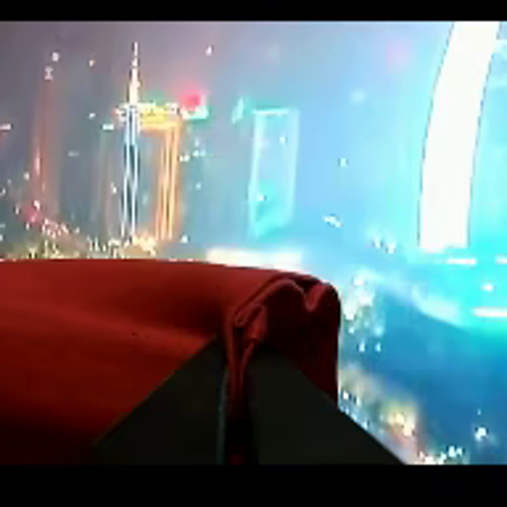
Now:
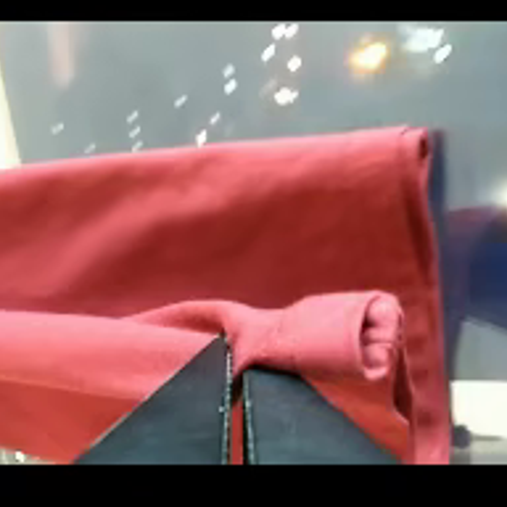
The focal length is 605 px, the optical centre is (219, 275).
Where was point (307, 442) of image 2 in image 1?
moved
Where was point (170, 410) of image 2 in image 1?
on the gripper
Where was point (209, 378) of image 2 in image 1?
on the gripper
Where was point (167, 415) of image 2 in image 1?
on the gripper
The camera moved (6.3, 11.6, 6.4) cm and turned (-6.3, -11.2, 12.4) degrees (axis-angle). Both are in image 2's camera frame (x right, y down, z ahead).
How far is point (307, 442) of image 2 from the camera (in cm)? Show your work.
In image 1: it moved, so can't triangulate
Depth by eye: about 10.4 cm
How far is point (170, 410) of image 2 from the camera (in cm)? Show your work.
In image 1: it moves with the camera, so can't triangulate
Depth by eye: about 11.6 cm
